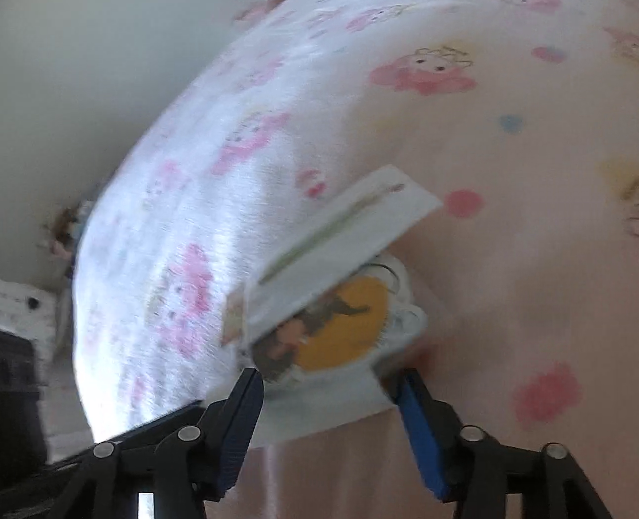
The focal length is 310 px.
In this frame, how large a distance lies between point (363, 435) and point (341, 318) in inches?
2.16

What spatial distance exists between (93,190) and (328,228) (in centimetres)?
168.2

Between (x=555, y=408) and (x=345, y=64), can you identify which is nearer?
(x=555, y=408)

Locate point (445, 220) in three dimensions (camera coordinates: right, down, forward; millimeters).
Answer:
(62, -20, 141)

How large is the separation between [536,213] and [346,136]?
138 mm

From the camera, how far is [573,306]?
0.09 m

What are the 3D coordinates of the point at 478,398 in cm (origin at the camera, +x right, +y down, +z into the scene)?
(6.4, 5.4, 10.1)

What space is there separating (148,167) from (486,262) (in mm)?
495

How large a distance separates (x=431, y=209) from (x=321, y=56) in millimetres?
273

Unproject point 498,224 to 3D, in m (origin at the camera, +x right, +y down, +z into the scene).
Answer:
(0.084, -0.018, 0.126)

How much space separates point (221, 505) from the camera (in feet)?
0.45

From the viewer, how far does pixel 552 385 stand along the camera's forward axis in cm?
8.6

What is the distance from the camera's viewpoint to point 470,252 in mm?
128

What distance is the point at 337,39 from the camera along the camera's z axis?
12.11 inches

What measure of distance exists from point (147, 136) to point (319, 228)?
62.4cm

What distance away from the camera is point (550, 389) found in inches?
3.39

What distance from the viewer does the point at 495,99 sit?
0.520ft

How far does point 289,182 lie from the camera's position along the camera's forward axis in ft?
0.71

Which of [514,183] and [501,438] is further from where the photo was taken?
[514,183]

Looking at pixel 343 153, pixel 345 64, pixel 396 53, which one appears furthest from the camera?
pixel 345 64

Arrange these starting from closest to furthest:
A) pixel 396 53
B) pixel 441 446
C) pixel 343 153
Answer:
pixel 441 446, pixel 343 153, pixel 396 53

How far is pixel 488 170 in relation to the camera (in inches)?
5.54

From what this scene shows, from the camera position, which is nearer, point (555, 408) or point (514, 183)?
point (555, 408)
